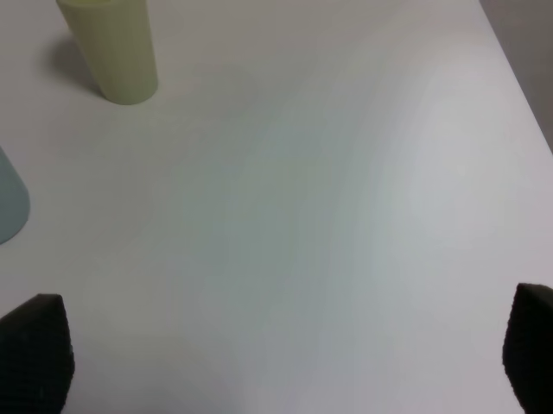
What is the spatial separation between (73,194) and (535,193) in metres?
0.39

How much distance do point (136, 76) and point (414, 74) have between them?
0.911 ft

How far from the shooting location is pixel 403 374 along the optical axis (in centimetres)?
35.2

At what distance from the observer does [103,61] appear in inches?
17.13

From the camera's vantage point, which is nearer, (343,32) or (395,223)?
(395,223)

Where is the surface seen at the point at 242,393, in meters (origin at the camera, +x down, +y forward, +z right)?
(0.119, 0.337, -0.023)

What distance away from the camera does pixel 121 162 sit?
0.45 meters

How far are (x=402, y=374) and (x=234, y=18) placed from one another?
0.42 m

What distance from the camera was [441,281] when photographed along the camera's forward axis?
0.40m

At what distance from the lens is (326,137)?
0.48m

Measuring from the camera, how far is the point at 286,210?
42.8 cm

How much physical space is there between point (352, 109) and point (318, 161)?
0.255 ft

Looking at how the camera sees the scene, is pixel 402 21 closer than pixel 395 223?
No

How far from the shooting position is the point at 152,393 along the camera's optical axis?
1.095 feet

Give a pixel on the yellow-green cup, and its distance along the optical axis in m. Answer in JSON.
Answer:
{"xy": [113, 47], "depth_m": 0.422}

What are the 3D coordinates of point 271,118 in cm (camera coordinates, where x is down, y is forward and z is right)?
(-8.4, 49.3, -0.6)

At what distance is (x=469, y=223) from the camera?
43.2 cm

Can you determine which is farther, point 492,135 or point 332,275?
point 492,135
